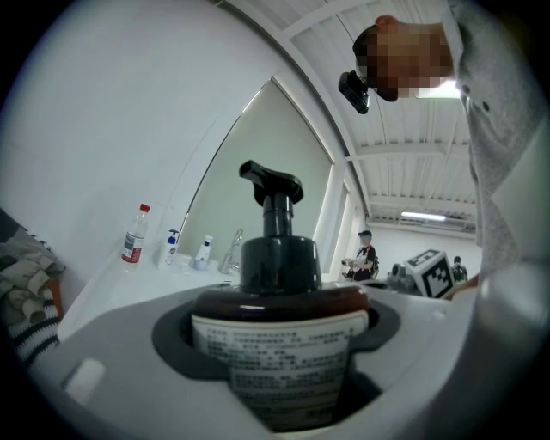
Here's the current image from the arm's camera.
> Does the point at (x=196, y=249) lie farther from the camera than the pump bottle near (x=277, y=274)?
yes
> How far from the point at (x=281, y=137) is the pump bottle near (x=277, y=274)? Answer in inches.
53.1 inches
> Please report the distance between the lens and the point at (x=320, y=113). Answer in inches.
51.8 inches
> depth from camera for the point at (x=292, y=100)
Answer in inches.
44.5 inches
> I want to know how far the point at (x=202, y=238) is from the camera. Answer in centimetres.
77.4 centimetres
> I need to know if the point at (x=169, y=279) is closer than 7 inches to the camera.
no
